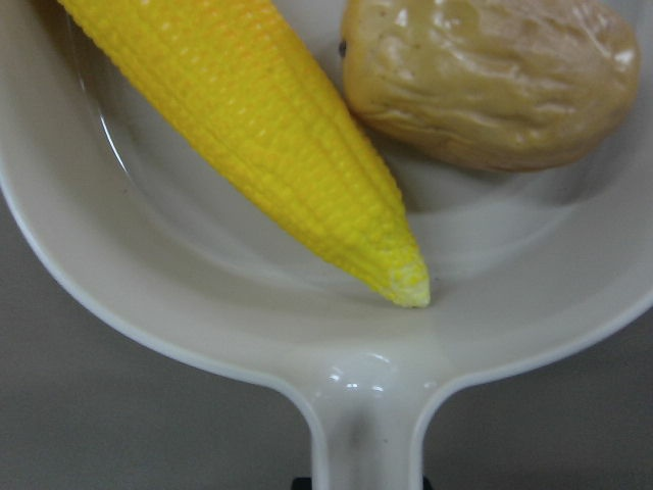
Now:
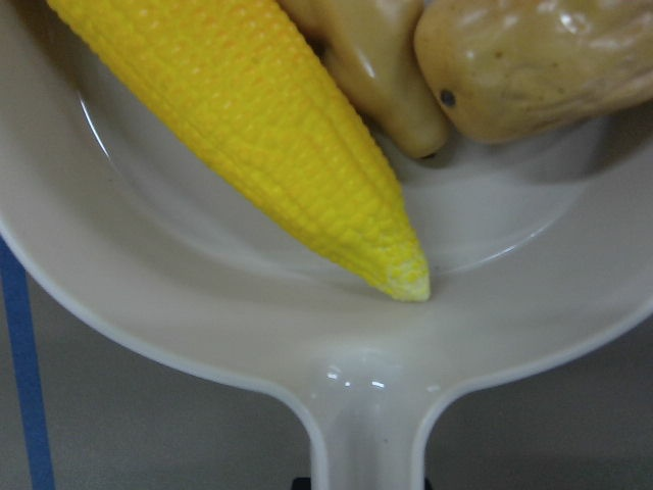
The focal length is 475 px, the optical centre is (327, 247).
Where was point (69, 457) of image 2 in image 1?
out of view
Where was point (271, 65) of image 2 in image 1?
moved
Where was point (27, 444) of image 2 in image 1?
out of view
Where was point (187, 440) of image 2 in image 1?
out of view
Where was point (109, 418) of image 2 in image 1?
out of view
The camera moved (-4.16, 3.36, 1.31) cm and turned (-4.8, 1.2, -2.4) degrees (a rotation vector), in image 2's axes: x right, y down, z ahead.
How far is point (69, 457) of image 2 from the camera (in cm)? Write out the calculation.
Match in image 1: out of view, so can't triangulate
Estimated depth ≈ 20.9 cm
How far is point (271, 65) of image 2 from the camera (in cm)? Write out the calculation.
Match in image 1: it moved, so can't triangulate
Estimated depth ≈ 13.1 cm
